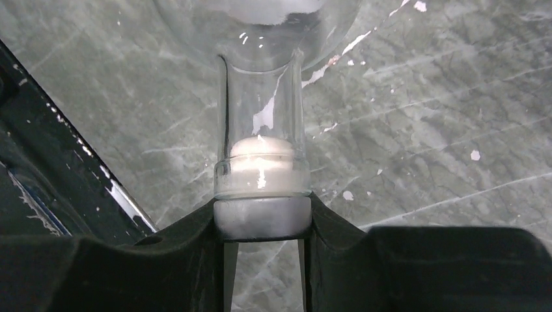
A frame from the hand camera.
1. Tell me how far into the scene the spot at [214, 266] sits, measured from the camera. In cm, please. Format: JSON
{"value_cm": 9}
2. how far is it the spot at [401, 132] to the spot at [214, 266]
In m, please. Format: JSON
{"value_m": 0.16}
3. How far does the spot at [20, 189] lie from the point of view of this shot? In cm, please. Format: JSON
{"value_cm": 22}
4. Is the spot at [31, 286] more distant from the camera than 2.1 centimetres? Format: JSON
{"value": true}
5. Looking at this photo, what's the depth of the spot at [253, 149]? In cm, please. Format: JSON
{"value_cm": 11}
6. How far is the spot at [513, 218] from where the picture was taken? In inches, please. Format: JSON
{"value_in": 8}
